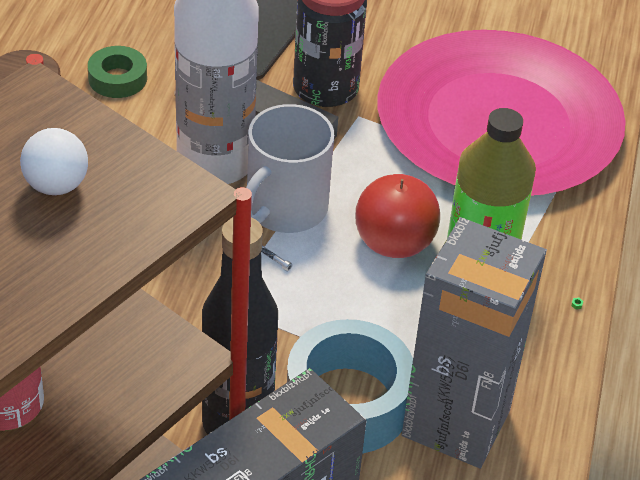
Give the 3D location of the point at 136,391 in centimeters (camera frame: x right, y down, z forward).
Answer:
(-13.1, 10.8, 112.7)

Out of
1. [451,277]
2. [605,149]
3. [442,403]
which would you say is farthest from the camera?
[605,149]

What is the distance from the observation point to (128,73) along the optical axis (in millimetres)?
1612

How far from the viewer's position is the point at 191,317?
1.417 m

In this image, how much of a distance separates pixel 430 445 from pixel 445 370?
0.331 ft

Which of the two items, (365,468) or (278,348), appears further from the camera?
(278,348)

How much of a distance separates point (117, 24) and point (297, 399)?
73.3 centimetres

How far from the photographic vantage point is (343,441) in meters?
1.064

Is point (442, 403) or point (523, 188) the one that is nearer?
point (442, 403)

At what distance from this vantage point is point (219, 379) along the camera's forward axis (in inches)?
45.16

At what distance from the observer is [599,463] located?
224.6 centimetres

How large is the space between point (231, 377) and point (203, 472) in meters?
0.143

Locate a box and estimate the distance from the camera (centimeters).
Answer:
(471, 340), 121.6 centimeters

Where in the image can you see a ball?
[54, 161]

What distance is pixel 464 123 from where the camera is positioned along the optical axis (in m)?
1.608

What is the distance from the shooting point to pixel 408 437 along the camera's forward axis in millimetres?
1333

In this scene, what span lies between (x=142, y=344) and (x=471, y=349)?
0.255 m

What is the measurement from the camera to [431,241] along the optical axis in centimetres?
146.1

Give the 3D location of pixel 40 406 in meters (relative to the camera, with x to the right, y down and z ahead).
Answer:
(-0.195, 0.116, 1.103)
